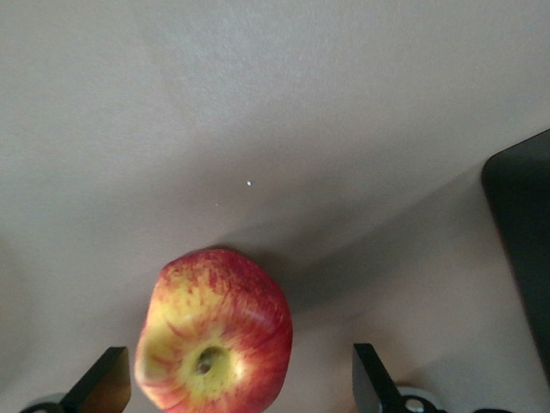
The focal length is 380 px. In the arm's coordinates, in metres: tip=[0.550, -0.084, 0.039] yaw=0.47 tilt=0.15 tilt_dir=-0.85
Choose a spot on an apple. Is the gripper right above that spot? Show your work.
Apple: pixel (214, 338)
Spot straight below the gripper: (243, 353)
Error right in the image ≈ -0.010 m
Error up in the image ≈ 0.015 m
Image right, in the arm's axes = (cos(yaw), sin(yaw)) = (cos(0.47), sin(0.47)) = (0.892, 0.453)
Image up, in the arm's axes = (-sin(yaw), cos(yaw)) = (-0.453, 0.892)
Move = error right × image right + error up × image up = -0.010 × (0.892, 0.453) + 0.015 × (-0.453, 0.892) = (-0.016, 0.009) m
New position = tip + move = (0.550, -0.084) + (-0.016, 0.009) = (0.534, -0.075) m
Distance to move = √((-0.016)² + 0.009²) = 0.018 m
Lined up (within 0.02 m)? 0.018 < 0.02, so yes
